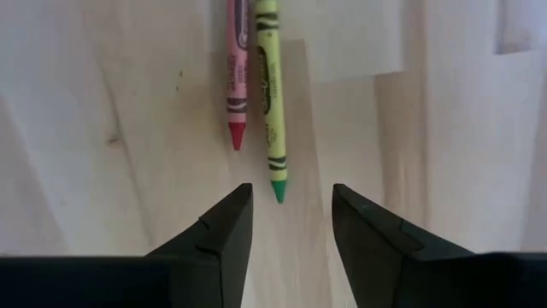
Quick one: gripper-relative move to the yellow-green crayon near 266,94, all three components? The three-part move needed to put the fingertips on the yellow-green crayon near 266,94 is 0.5 inches to the left, 1.4 inches up and 1.0 inches forward.
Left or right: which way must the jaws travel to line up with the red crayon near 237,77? Relative to the gripper, the red crayon near 237,77 is on the left.
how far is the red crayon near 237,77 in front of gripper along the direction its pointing In the gripper's forward direction, the gap from the tips to the red crayon near 237,77 measures 1.0 inches.
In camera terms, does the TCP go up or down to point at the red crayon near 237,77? The gripper, to aim squarely at the red crayon near 237,77, must move in the image up.
